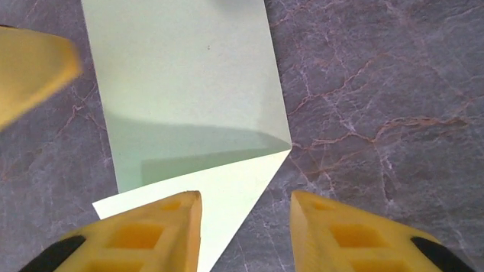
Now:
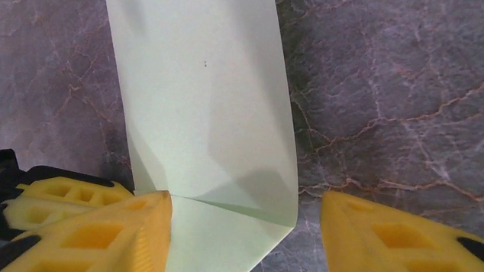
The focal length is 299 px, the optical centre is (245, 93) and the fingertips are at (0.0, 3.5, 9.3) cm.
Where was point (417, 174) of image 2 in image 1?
[335, 131]
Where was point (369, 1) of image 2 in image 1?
[297, 19]
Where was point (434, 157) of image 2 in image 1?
[344, 116]
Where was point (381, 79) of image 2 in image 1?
[307, 69]
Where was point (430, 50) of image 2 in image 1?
[335, 46]
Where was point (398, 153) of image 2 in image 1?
[322, 118]
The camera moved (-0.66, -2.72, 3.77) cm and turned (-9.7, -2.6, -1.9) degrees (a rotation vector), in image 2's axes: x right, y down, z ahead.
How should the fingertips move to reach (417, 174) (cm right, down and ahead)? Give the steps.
Match in image 1: (335, 131)
Lens distortion: small
With the camera's turn undone = (335, 131) rotated by (9.7, 2.6, 1.9) degrees = (349, 84)
Disparity in y = 84 - 174 = -90 px
Pixels from centre = 84 - 93 = -9 px
Depth = (focal length * move down - pixels from centre * move ahead) / disparity = (299 * (-2.72) - (-9) * 3.77) / (-90) = (-813.28 - (-33.93)) / (-90) = -779.35 / (-90) = 8.7 cm
Right of the camera = (x - centre x) * depth / focal length = (417 - 245) * 8.7 / 299 = 5.0 cm
Down from the camera = (y - centre y) * depth / focal length = (174 - 93) * 8.7 / 299 = 2.4 cm
From the fingertips = (right, down, depth) - fingertips = (5.0, 2.4, 8.7) - (0.0, 3.5, 9.3) = (5.0, -1.1, -0.6) cm
If I closed now, would that point be between the fingertips? maybe
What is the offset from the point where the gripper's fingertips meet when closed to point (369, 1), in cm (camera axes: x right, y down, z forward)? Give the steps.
Match in image 1: (297, 19)
Lens distortion: small
With the camera's turn undone = (297, 19) rotated by (9.7, 2.6, 1.9) degrees = (318, -36)
Disparity in x = 318 - 369 = -51 px
Pixels from centre = 318 - 245 = 73 px
Depth = (focal length * move right - pixels from centre * move ahead) / disparity = (299 * (-0.66) - 73 * 3.77) / (-51) = (-197.34 - 275.21) / (-51) = -472.55 / (-51) = 9.3 cm
Right of the camera = (x - centre x) * depth / focal length = (369 - 245) * 9.3 / 299 = 3.9 cm
Down from the camera = (y - centre y) * depth / focal length = (1 - 93) * 9.3 / 299 = -2.9 cm
From the fingertips = (right, down, depth) - fingertips = (3.9, -2.9, 9.3) - (0.0, 3.5, 9.3) = (3.9, -6.4, 0.0) cm
If I closed now, would that point be between the fingertips? no
